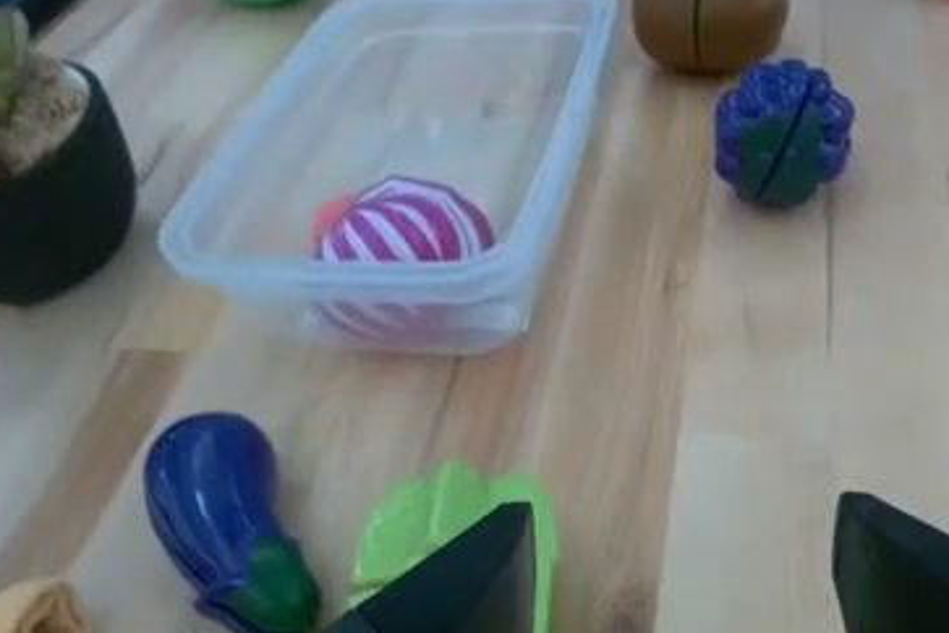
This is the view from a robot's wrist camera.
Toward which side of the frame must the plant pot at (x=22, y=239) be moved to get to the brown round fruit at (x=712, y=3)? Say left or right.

right

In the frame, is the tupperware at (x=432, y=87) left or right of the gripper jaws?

left

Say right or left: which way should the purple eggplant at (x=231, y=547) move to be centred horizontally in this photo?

right

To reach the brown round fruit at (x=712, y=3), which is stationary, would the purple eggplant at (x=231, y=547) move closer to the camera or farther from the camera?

farther

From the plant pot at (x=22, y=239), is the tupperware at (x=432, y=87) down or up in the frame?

up

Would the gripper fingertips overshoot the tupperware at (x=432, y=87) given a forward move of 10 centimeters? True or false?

false

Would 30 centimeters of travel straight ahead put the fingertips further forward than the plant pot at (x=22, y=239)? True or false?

true

